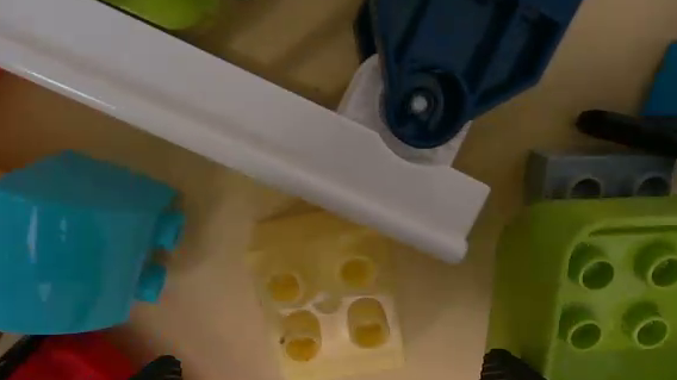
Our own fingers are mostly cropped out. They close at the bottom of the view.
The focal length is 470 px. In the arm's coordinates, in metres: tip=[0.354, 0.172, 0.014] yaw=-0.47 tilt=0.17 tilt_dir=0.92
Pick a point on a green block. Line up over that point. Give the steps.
Green block: pixel (620, 312)
Spot straight below the gripper: (329, 319)
Gap right in the image ≈ 0.055 m
Gap up in the image ≈ 0.016 m
Image right, in the arm's axes = (cos(yaw), sin(yaw)) = (cos(-0.47), sin(-0.47)) = (0.892, -0.453)
Image up, in the arm's axes = (-sin(yaw), cos(yaw)) = (0.453, 0.892)
Move = gap right × image right + gap up × image up = 0.055 × (0.892, -0.453) + 0.016 × (0.453, 0.892) = (0.056, -0.011) m
New position = tip + move = (0.354, 0.172) + (0.056, -0.011) = (0.410, 0.161) m
Distance to move = √(0.056² + (-0.011)²) = 0.057 m
Lined up already (within 0.02 m)? 0.057 ≥ 0.02, so no
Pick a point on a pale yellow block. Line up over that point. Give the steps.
Pale yellow block: pixel (327, 294)
Spot straight below the gripper: (329, 319)
Gap right in the image ≈ -0.001 m
Gap up in the image ≈ 0.006 m
Image right, in the arm's axes = (cos(yaw), sin(yaw)) = (cos(-0.47), sin(-0.47)) = (0.892, -0.453)
Image up, in the arm's axes = (-sin(yaw), cos(yaw)) = (0.453, 0.892)
Move = gap right × image right + gap up × image up = -0.001 × (0.892, -0.453) + 0.006 × (0.453, 0.892) = (0.002, 0.006) m
New position = tip + move = (0.354, 0.172) + (0.002, 0.006) = (0.356, 0.178) m
Distance to move = √(0.002² + 0.006²) = 0.006 m
Lined up already (within 0.02 m)? 0.006 < 0.02, so yes
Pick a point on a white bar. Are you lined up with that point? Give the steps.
White bar: pixel (212, 135)
Spot straight below the gripper: (329, 319)
Gap right in the image ≈ -0.020 m
Gap up in the image ≈ 0.050 m
Image right, in the arm's axes = (cos(yaw), sin(yaw)) = (cos(-0.47), sin(-0.47)) = (0.892, -0.453)
Image up, in the arm's axes = (-sin(yaw), cos(yaw)) = (0.453, 0.892)
Move = gap right × image right + gap up × image up = -0.020 × (0.892, -0.453) + 0.050 × (0.453, 0.892) = (0.005, 0.054) m
New position = tip + move = (0.354, 0.172) + (0.005, 0.054) = (0.359, 0.226) m
Distance to move = √(0.005² + 0.054²) = 0.054 m
Lined up (within 0.02 m)? 0.054 ≥ 0.02, so no
